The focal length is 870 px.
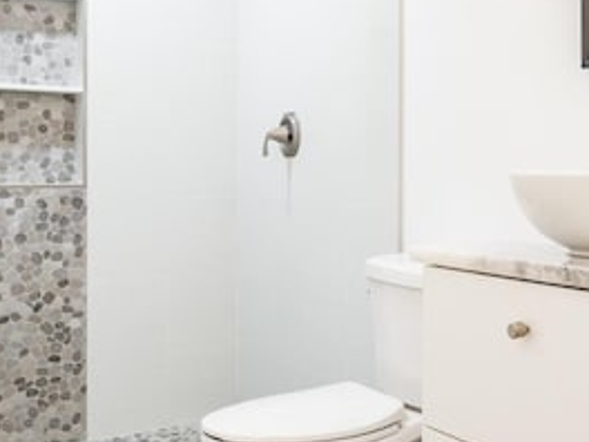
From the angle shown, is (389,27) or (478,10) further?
(389,27)

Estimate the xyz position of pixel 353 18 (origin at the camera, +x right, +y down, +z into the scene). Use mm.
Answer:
(185, -632, 2684)

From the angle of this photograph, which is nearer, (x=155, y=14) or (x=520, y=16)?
(x=520, y=16)

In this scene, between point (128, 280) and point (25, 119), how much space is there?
0.67 m

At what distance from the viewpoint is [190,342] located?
3452 millimetres

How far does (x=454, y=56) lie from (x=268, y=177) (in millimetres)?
1159

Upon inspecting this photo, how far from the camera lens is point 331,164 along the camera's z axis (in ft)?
9.28

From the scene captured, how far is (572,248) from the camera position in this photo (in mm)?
1368

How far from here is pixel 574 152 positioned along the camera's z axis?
1820 mm

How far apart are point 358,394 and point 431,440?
1.72 feet

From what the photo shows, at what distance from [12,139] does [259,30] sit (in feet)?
3.07

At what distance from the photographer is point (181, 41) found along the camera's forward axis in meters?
3.35

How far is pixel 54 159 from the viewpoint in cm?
321

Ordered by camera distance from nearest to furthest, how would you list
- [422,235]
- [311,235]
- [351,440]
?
[351,440]
[422,235]
[311,235]

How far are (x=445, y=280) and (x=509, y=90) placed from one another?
697mm

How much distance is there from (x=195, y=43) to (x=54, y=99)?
546mm

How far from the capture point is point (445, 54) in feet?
7.46

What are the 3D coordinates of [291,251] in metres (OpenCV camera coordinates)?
(0.00, 0.10, 3.11)

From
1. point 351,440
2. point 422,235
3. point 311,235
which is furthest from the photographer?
point 311,235

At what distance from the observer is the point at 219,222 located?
3465mm

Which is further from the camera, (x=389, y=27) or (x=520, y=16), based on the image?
(x=389, y=27)

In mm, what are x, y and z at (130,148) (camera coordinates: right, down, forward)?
(-584, -270, 3294)

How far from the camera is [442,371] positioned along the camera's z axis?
1531 mm
